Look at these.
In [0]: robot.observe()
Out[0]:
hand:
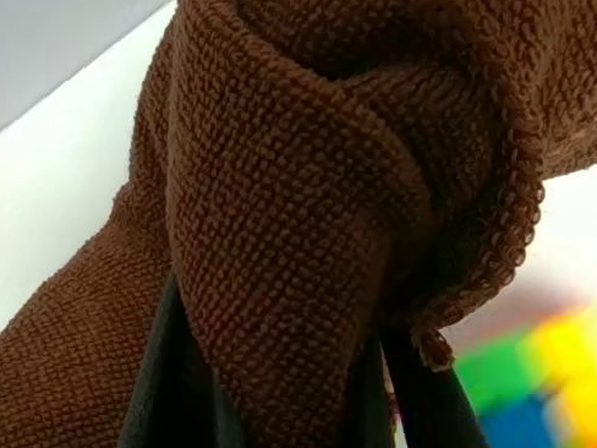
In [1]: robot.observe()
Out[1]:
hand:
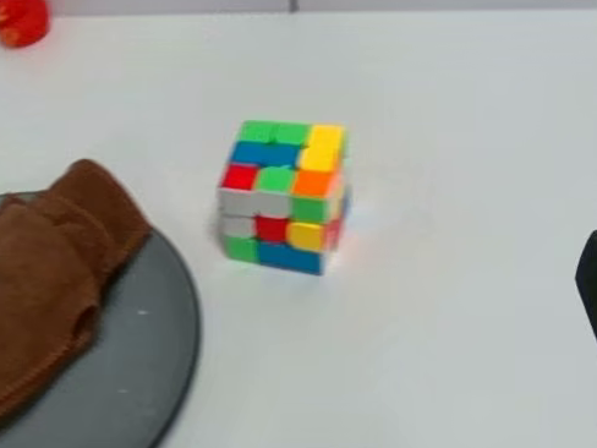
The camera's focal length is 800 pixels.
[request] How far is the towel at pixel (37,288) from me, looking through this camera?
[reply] ~37.7 cm
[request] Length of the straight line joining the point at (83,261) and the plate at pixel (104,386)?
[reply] ~6.6 cm
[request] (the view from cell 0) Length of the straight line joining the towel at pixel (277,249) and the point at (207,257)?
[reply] ~1.0 cm
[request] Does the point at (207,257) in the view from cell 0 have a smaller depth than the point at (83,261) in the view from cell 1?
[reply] yes
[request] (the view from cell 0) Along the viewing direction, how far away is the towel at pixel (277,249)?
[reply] ~9.8 cm
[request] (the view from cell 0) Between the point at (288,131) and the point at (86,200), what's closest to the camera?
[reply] the point at (288,131)
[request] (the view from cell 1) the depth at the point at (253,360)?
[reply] ~39.4 cm
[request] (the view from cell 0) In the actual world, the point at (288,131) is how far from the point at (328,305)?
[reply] ~2.2 cm
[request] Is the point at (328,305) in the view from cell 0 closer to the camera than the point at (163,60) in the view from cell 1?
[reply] yes
